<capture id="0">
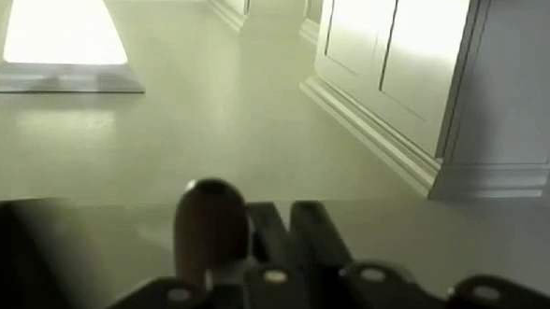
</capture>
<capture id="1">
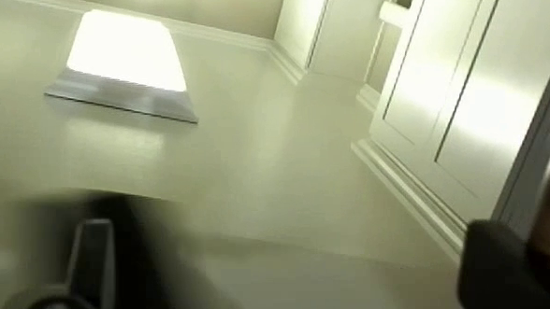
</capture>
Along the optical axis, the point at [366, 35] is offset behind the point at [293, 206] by 161 cm.
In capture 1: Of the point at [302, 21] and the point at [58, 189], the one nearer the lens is the point at [58, 189].
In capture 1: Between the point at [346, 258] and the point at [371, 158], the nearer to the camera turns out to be the point at [346, 258].
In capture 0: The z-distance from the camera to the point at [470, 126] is 175 cm.
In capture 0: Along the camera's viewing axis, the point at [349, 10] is 230 cm out.
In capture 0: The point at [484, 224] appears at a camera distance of 165 cm.
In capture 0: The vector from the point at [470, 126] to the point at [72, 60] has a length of 133 cm.
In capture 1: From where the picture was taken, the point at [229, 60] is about 343 cm away.
